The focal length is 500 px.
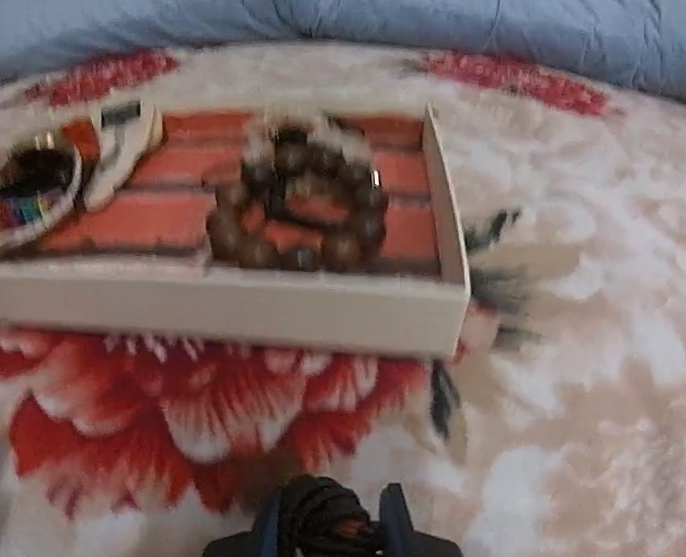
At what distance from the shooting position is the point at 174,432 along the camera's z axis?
6.57 inches

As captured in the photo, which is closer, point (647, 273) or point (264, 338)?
point (264, 338)

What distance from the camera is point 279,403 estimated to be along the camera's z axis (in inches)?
7.15

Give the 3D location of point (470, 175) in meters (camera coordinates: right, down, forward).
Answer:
(0.089, -0.075, 0.341)

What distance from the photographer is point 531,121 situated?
0.421 m

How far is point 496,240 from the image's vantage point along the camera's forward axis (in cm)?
27.6

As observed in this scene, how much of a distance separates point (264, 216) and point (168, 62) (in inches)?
21.73

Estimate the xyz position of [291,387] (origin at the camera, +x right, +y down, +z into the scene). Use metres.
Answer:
(-0.020, 0.042, 0.188)

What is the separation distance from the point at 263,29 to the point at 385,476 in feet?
2.422

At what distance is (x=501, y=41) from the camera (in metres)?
0.673

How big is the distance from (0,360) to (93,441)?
0.258 feet

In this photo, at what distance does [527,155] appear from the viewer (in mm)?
372

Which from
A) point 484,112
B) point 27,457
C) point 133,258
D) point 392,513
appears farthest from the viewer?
point 484,112

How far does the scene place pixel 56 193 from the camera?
278 mm

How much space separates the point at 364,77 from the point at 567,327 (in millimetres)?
414

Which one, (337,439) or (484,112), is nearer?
(337,439)

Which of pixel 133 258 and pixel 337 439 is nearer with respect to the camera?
pixel 337 439

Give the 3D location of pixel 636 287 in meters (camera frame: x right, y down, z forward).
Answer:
(0.160, -0.001, 0.239)

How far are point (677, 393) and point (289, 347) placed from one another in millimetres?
174

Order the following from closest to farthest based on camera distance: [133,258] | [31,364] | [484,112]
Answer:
[31,364] → [133,258] → [484,112]

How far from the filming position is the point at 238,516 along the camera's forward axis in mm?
142

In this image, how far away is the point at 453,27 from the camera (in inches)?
26.52

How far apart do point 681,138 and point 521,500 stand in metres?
0.568
